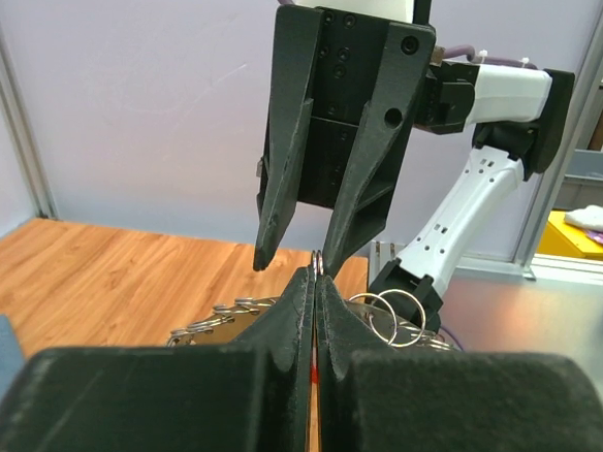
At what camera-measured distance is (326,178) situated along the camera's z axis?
0.730ft

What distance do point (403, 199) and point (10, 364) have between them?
2.183 ft

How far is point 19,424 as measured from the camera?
0.031 metres

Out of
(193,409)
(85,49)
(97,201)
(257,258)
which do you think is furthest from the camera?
(97,201)

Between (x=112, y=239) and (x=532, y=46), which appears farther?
(x=112, y=239)

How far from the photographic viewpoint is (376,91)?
7.06 inches

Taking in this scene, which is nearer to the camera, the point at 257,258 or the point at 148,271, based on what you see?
the point at 257,258

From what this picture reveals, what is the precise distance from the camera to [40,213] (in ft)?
2.987

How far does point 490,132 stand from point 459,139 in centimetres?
21.5

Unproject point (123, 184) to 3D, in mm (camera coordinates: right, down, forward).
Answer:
(-376, -88, 863)

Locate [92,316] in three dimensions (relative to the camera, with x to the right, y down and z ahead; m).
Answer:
(-0.318, 0.137, 0.618)

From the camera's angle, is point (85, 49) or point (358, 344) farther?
point (85, 49)

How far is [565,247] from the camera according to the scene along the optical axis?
42.99 inches

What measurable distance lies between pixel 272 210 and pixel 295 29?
0.085 metres

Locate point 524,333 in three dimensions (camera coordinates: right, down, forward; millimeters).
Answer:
(348, 169, 613)

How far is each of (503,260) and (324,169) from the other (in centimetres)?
68.5

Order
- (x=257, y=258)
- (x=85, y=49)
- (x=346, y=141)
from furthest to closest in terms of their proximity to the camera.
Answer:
(x=85, y=49)
(x=346, y=141)
(x=257, y=258)

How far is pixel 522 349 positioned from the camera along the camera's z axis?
584 mm

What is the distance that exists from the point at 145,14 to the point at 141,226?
0.428 meters

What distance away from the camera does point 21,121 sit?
0.816m

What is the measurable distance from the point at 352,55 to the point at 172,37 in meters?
0.622

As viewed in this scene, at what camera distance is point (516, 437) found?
0.030 m

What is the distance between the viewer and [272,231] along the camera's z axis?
166 millimetres
